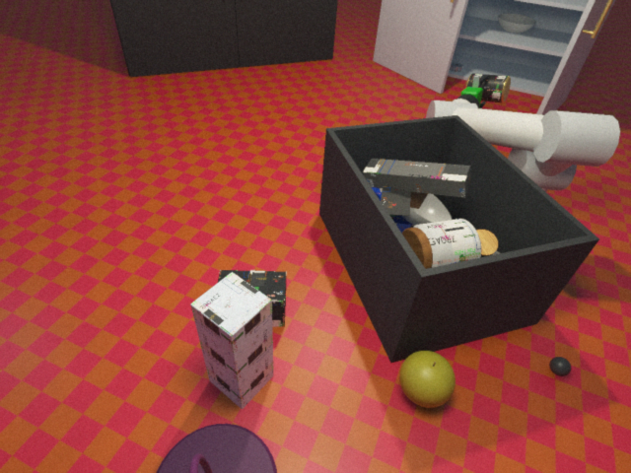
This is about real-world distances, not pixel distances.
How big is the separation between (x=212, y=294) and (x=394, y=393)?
336mm

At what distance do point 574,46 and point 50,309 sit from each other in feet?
4.603

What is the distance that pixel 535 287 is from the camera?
0.656 meters

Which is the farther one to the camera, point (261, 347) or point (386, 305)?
point (386, 305)

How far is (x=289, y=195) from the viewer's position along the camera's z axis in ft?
3.289

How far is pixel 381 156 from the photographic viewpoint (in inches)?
34.80

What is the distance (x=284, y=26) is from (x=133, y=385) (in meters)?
1.352

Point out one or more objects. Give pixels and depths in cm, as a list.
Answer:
- jar (444, 242): 59.7 cm
- card (395, 201): 75.8 cm
- box (236, 337): 49.1 cm

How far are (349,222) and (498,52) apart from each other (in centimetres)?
142.0

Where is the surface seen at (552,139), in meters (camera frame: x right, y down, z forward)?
(0.427, -0.175, 0.737)

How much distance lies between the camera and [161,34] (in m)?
1.385

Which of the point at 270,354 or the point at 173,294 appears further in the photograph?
the point at 173,294

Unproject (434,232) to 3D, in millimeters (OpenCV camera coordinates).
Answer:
(175, -7, 604)

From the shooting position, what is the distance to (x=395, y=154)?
2.928ft

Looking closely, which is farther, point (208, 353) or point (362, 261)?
point (362, 261)

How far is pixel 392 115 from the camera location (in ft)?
4.408

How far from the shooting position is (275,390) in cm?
64.0

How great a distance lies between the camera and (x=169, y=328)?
710 millimetres
